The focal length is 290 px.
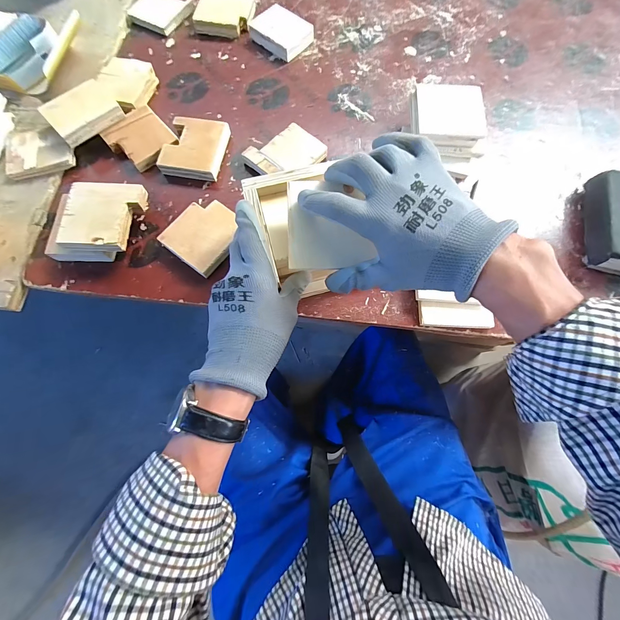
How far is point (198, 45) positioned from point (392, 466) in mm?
750

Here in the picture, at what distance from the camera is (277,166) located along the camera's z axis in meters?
0.41

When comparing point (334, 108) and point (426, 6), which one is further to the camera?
point (426, 6)

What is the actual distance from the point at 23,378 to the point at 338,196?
1189 mm

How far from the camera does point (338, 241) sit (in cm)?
28.0

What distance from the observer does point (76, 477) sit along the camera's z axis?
3.114 ft

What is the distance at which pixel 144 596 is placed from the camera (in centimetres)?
18.7

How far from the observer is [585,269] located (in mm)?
391

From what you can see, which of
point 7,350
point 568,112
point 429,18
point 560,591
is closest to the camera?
point 568,112

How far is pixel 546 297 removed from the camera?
0.20 metres

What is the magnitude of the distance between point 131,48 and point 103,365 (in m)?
0.95

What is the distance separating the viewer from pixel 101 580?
19.0 centimetres

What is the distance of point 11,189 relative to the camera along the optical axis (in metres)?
0.42

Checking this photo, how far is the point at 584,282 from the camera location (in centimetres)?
38.8

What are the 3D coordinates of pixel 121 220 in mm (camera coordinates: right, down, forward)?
(-238, -114, 363)

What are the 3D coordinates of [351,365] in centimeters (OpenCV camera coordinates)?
(9.0, 12.0, 62.9)

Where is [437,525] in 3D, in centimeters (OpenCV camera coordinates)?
(16.0, 26.9, 35.9)

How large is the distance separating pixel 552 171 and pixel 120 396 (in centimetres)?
134.5

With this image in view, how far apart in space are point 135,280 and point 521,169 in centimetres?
56.8

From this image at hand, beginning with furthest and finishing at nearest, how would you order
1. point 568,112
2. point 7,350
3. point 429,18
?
point 7,350 > point 429,18 > point 568,112

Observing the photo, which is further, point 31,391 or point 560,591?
point 31,391

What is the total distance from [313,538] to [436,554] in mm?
143
